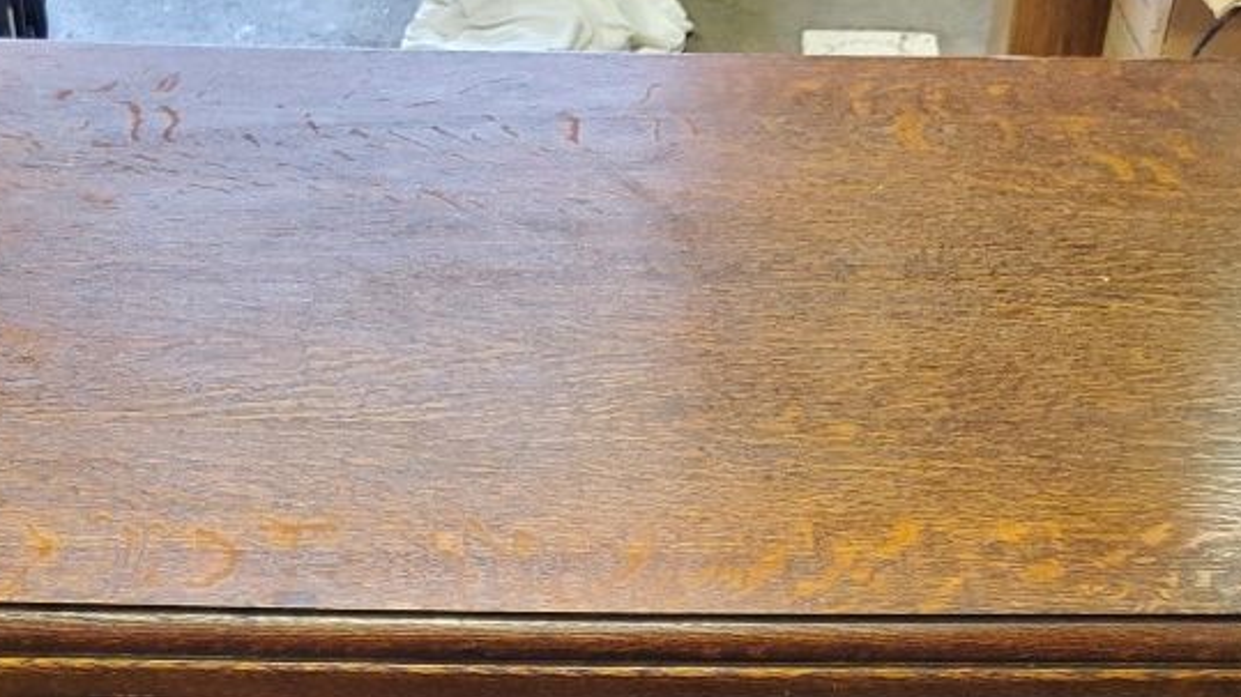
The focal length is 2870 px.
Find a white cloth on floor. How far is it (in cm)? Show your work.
Location: (542, 10)
Opposite edges: (422, 5), (691, 21)
Apparent size = sqrt((691 - 422)^2 + (21 - 5)^2) = 269 px
Physical size: about 32.5 cm
Distance = focal length * physical size / apparent size = 2870 * 32.5 / 269 = 346.7 cm
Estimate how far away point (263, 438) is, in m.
1.84
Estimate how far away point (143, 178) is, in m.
2.01
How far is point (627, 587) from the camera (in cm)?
176.4
